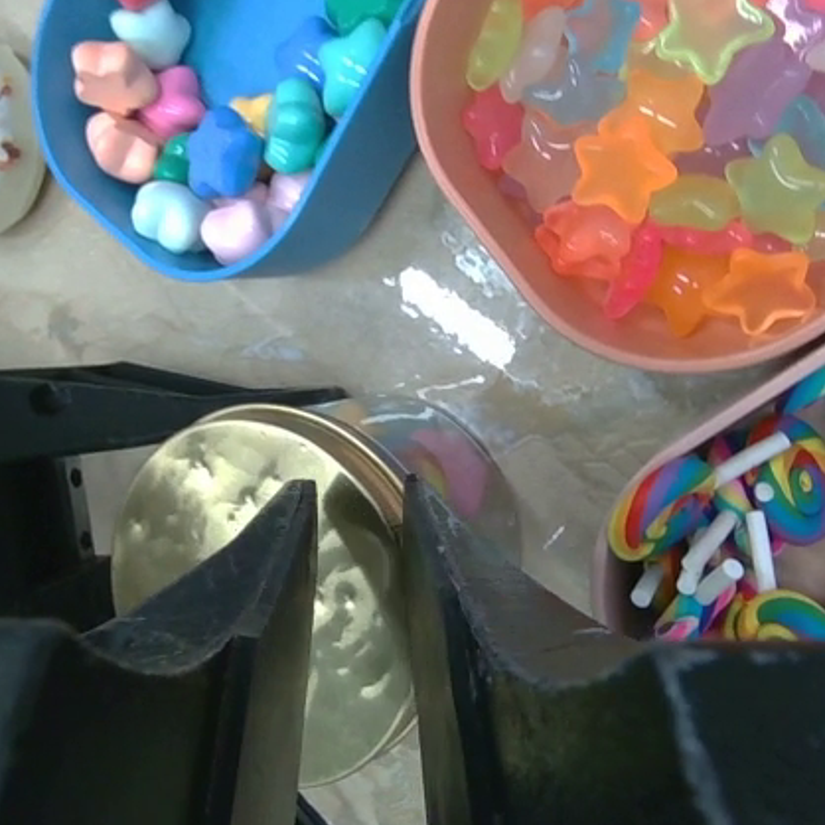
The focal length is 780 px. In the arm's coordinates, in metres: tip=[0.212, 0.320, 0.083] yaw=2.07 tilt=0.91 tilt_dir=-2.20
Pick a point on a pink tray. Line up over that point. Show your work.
Pink tray: pixel (510, 239)
Going straight down, the gripper lands at: (363, 491)
Gap right in the picture ≈ 0.019 m
Gap up in the picture ≈ 0.050 m
Picture right, in the arm's axes = (cos(yaw), sin(yaw)) = (cos(2.07), sin(2.07)) = (-0.479, 0.878)
Picture up, in the arm's axes = (-sin(yaw), cos(yaw)) = (-0.878, -0.479)
Move = gap right * picture right + gap up * picture up = 0.019 * (-0.479, 0.878) + 0.050 * (-0.878, -0.479) = (-0.053, -0.007) m
New position = tip + move = (0.212, 0.320) + (-0.053, -0.007) = (0.159, 0.313) m
Distance to move = sqrt((-0.053)^2 + (-0.007)^2) = 0.053 m
Lined up before the move (within 0.02 m)? 0.053 >= 0.02, so no
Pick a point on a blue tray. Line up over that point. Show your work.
Blue tray: pixel (377, 141)
Going straight down, the gripper lands at: (363, 491)
Gap right in the picture ≈ -0.015 m
Gap up in the picture ≈ 0.075 m
Picture right, in the arm's axes = (cos(yaw), sin(yaw)) = (cos(2.07), sin(2.07)) = (-0.479, 0.878)
Picture up, in the arm's axes = (-sin(yaw), cos(yaw)) = (-0.878, -0.479)
Move = gap right * picture right + gap up * picture up = -0.015 * (-0.479, 0.878) + 0.075 * (-0.878, -0.479) = (-0.059, -0.049) m
New position = tip + move = (0.212, 0.320) + (-0.059, -0.049) = (0.153, 0.271) m
Distance to move = sqrt((-0.059)^2 + (-0.049)^2) = 0.077 m
Lined up before the move (within 0.02 m)? 0.077 >= 0.02, so no
